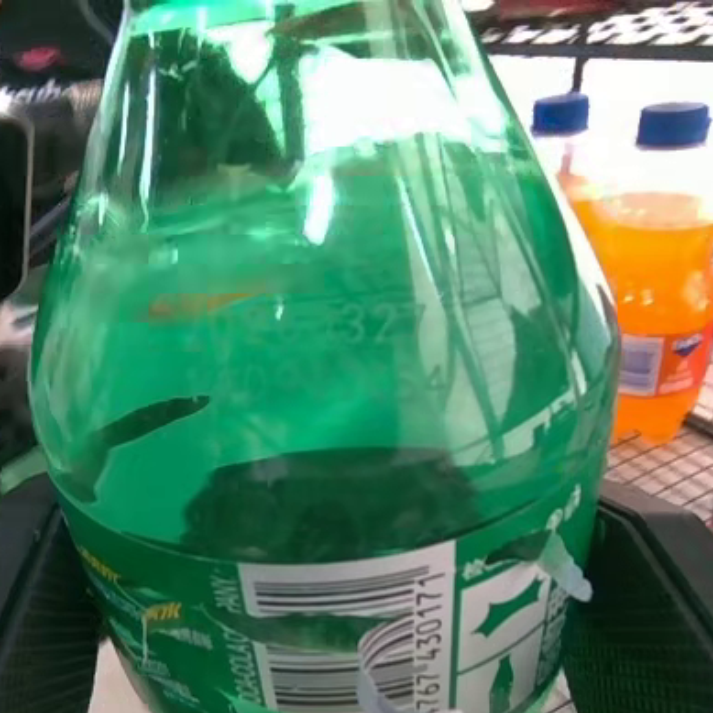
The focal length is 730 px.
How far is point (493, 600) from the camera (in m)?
0.063
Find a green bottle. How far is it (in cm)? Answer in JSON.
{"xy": [325, 567], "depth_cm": 5.8}
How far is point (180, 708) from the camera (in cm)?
7.2
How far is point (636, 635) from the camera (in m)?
0.070
